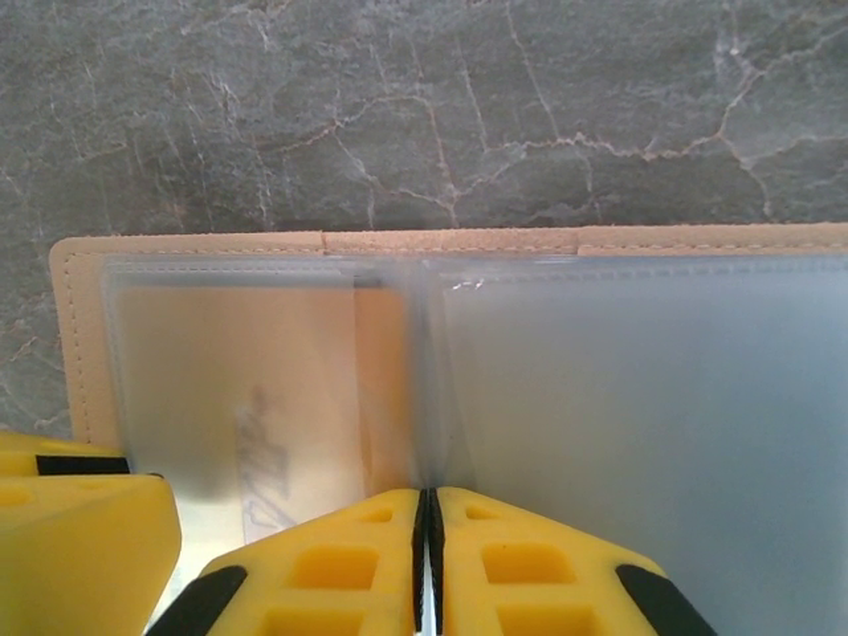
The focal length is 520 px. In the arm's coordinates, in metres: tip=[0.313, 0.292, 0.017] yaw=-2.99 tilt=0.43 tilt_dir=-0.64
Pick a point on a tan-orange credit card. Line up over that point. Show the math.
Tan-orange credit card: at (252, 384)
Where the gripper would land: (431, 508)
Error right in the image ≈ -0.033 m
Error up in the image ≈ 0.021 m
Image right, in the arm's axes = (cos(yaw), sin(yaw)) = (cos(-2.99), sin(-2.99)) = (-0.989, -0.151)
Image up, in the arm's axes = (-sin(yaw), cos(yaw)) = (0.151, -0.989)
Move = error right · image right + error up · image up = -0.033 · (-0.989, -0.151) + 0.021 · (0.151, -0.989) = (0.036, -0.016) m
Goal = tip + move = (0.313, 0.292) + (0.036, -0.016) = (0.349, 0.276) m
Distance to move = √(0.036² + (-0.016)²) = 0.039 m
Already lined up (within 0.02 m)? 0.039 ≥ 0.02, so no
